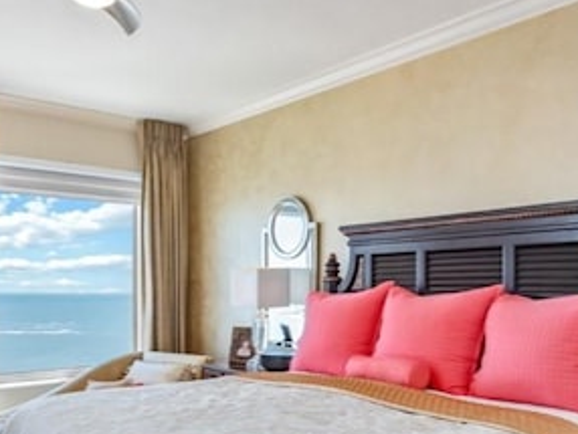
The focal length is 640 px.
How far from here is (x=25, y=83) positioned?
462cm

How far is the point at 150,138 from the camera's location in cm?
555

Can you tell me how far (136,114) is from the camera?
5.42 metres

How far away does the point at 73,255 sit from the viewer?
17.9ft

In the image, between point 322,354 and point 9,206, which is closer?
point 322,354

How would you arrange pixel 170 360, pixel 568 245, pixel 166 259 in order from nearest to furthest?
pixel 568 245, pixel 170 360, pixel 166 259

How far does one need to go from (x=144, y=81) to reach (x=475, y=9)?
7.45 ft

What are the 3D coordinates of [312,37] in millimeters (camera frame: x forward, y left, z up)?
(3847, -129, 1018)

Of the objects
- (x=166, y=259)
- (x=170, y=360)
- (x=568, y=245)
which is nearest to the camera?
(x=568, y=245)

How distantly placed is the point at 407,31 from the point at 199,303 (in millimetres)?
2908

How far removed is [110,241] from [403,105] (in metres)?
2.92

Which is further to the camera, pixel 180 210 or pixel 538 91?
pixel 180 210

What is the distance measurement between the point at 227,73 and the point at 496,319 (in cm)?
251

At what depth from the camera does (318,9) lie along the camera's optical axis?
3471 millimetres

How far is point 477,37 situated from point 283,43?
43.1 inches

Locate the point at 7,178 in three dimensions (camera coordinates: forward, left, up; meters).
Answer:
(4.98, 2.18, 0.28)

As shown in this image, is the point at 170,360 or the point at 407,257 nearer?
the point at 407,257

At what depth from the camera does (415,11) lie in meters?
3.52

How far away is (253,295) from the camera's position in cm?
427

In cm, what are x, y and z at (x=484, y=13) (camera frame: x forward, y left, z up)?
(353, -102, 105)

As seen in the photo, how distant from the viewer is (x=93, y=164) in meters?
5.28

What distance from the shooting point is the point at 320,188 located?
14.8ft

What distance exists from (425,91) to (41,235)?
3301 mm
